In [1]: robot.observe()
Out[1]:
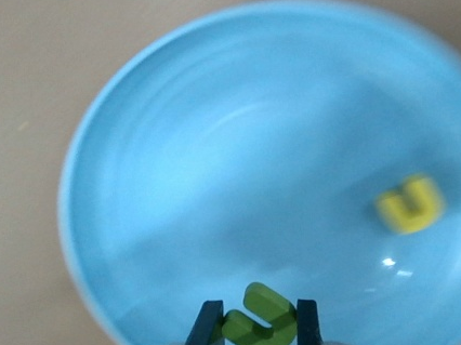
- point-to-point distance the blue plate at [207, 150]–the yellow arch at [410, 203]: 10 cm
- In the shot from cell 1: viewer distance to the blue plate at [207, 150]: 19 cm
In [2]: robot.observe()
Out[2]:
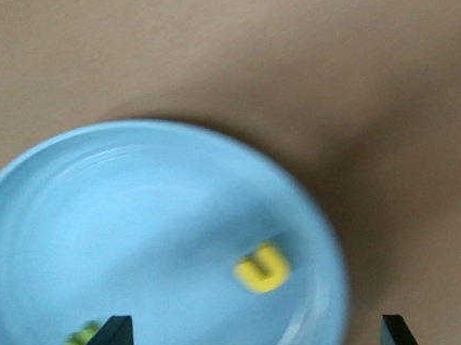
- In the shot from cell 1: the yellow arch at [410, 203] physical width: 3 cm
